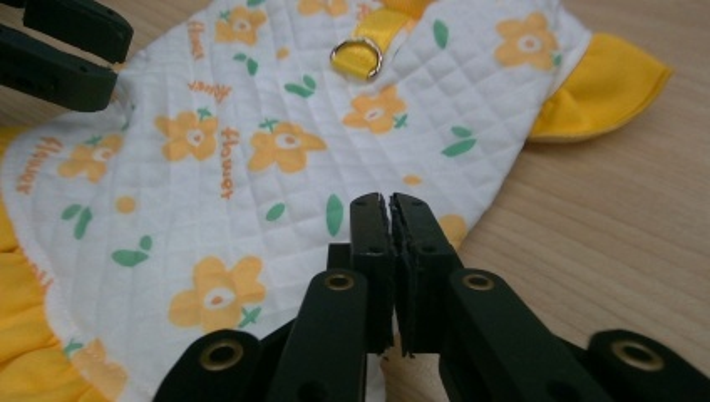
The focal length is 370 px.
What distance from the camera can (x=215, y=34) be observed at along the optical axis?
0.193 m

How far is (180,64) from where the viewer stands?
0.593ft

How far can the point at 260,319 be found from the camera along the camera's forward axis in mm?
110

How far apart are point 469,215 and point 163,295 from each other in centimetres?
10.8

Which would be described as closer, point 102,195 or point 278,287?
point 278,287

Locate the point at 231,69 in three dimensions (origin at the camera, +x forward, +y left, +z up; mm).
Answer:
(176, 60, 64)

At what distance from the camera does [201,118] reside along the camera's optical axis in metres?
0.161

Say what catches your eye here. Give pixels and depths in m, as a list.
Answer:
- dress (252,143): 0.146 m

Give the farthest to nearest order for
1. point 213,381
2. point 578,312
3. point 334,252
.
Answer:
point 578,312, point 334,252, point 213,381

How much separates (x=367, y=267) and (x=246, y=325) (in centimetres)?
5.4

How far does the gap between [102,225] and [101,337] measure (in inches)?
1.72

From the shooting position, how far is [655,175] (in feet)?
0.463

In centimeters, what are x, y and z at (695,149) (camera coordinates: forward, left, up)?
(14.6, -13.8, 2.0)

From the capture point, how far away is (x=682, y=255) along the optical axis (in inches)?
4.84

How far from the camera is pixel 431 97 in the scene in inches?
6.22

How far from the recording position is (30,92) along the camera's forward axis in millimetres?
148

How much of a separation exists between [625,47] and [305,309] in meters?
0.168

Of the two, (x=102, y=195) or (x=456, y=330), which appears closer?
(x=456, y=330)
